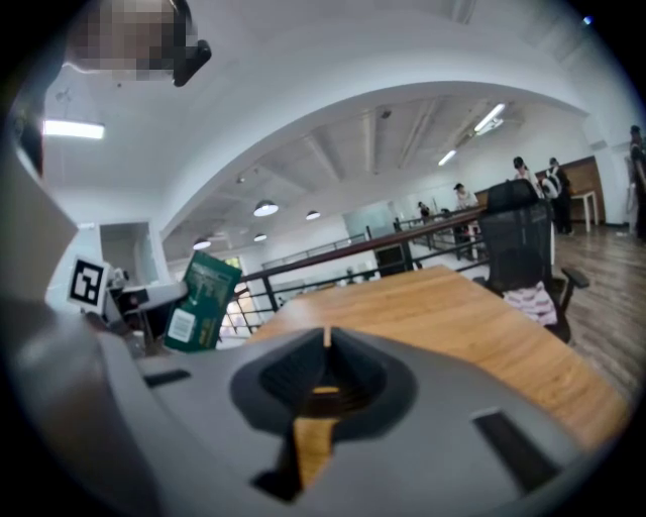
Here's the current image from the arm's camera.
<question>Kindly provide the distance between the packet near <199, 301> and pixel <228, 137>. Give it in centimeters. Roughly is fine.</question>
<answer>roughly 190 cm</answer>
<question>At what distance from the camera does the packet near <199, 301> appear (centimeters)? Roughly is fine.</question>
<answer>roughly 18 cm</answer>
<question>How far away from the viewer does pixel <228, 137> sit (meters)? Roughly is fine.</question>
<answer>roughly 1.23 m</answer>
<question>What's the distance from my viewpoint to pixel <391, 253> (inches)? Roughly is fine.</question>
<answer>roughly 205 in</answer>
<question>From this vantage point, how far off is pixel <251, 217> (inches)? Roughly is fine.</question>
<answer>roughly 255 in</answer>
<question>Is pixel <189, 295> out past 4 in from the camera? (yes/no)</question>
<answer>yes</answer>
